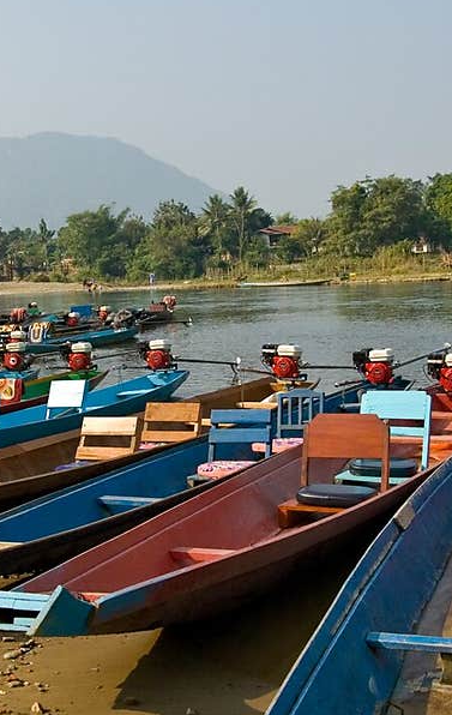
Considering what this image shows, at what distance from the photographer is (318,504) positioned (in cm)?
934

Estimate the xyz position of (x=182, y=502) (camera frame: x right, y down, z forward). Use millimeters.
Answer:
(-329, 1099, 8784)

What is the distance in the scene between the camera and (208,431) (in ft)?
39.5

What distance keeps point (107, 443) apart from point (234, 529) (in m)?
3.08

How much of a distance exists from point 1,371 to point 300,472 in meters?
9.09

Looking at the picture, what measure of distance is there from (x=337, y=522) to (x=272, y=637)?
3.20 ft

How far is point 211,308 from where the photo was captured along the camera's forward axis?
5873 centimetres

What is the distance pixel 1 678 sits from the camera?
6.65m

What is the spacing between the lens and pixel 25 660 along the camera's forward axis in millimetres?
7029

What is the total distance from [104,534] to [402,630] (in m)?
2.59

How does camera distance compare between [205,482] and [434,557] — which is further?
[205,482]

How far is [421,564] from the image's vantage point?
7589mm

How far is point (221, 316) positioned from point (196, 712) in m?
46.0

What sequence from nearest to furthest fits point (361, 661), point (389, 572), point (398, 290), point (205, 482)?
point (361, 661)
point (389, 572)
point (205, 482)
point (398, 290)

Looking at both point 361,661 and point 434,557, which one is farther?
point 434,557

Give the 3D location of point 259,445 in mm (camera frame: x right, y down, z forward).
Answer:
(322, 865, 11374)

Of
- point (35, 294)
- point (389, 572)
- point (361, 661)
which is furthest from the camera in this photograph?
point (35, 294)

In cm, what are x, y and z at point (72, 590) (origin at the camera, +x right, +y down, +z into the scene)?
(-91, 138, 679)

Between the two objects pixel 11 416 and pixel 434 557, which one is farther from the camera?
pixel 11 416

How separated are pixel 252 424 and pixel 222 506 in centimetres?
369

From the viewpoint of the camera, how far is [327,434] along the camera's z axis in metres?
9.92

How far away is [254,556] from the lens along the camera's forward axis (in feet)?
23.8

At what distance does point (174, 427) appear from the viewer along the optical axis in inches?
477
